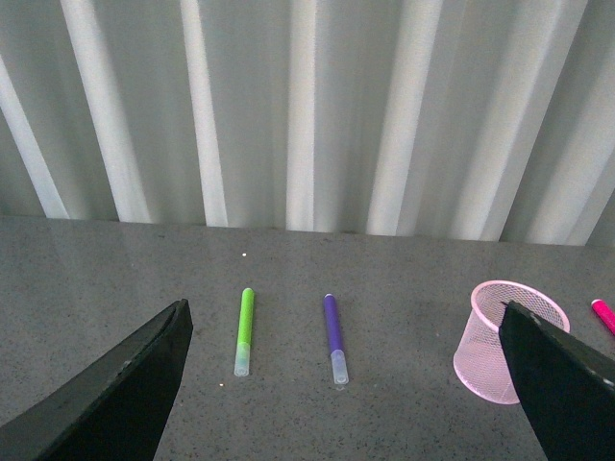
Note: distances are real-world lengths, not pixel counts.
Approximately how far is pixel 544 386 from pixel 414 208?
0.602 meters

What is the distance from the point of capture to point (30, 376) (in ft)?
1.314

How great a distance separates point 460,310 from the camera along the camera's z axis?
0.523 meters

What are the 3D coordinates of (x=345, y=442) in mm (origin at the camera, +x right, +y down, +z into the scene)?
(36, 192, 354)

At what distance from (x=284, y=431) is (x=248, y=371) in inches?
3.14

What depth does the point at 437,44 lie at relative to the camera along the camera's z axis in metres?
0.513

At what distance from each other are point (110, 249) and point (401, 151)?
48.7 cm

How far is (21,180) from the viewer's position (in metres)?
0.670

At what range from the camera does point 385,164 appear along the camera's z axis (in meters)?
0.620

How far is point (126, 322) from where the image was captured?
1.558 ft

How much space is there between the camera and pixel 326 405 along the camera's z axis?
38.7cm

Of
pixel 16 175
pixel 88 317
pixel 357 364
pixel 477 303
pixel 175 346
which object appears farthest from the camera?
pixel 16 175

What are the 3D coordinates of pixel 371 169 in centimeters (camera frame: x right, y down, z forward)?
(10.8, -11.2, 64.7)

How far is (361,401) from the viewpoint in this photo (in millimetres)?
392

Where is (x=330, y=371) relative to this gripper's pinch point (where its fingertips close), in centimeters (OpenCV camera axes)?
(1.6, 12.8, 32.2)

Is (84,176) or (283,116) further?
(84,176)

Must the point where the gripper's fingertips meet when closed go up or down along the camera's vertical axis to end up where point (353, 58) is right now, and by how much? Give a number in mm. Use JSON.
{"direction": "up", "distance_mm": 274}

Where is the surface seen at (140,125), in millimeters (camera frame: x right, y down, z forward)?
(-265, -176, 607)

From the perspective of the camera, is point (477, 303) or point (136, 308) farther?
point (136, 308)

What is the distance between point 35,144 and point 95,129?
0.313 feet

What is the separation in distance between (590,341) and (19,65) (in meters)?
0.859

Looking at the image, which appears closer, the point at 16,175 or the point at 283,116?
the point at 283,116

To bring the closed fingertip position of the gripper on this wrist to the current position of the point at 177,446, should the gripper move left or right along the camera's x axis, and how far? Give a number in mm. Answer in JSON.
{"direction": "left", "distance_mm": 126}

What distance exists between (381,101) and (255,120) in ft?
0.657

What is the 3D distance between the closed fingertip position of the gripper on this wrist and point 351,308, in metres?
0.423

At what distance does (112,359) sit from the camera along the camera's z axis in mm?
74

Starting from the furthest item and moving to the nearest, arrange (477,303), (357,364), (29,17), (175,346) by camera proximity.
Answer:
(29,17) > (357,364) > (477,303) > (175,346)
